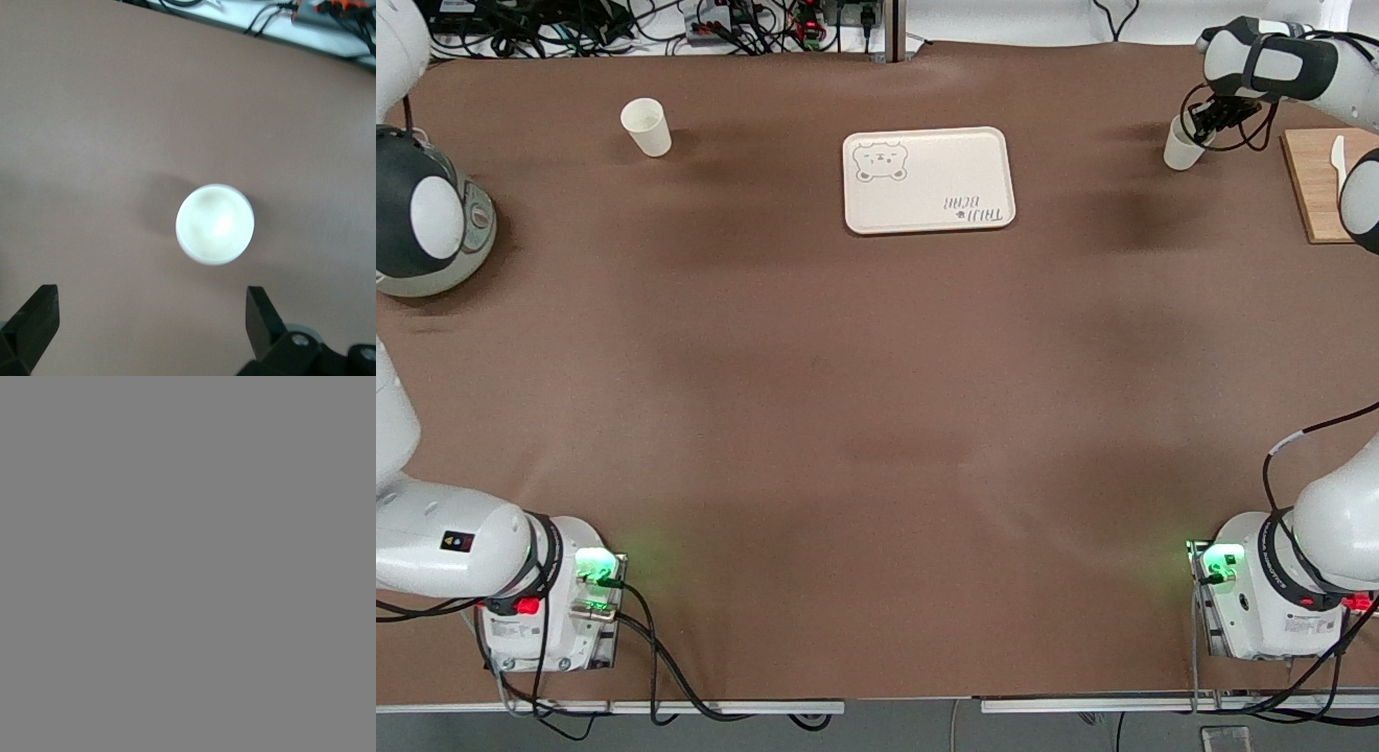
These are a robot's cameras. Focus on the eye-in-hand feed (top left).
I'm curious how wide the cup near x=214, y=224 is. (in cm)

I'd say 8.1 cm.

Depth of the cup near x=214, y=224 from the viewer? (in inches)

I'd estimate 13.9 in.

